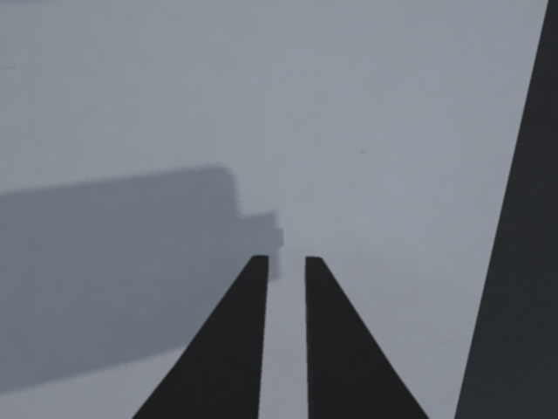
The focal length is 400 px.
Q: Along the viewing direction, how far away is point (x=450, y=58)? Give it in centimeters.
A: about 10.4 cm
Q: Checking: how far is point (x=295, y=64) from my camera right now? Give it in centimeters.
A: about 9.1 cm
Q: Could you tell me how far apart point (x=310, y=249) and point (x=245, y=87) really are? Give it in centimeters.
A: about 5.0 cm
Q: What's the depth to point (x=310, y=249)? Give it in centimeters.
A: about 11.6 cm
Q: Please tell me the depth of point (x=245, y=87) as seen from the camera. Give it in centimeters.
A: about 9.0 cm
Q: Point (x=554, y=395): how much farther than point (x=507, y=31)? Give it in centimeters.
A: about 197.1 cm
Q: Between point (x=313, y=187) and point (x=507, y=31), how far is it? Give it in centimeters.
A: about 6.6 cm
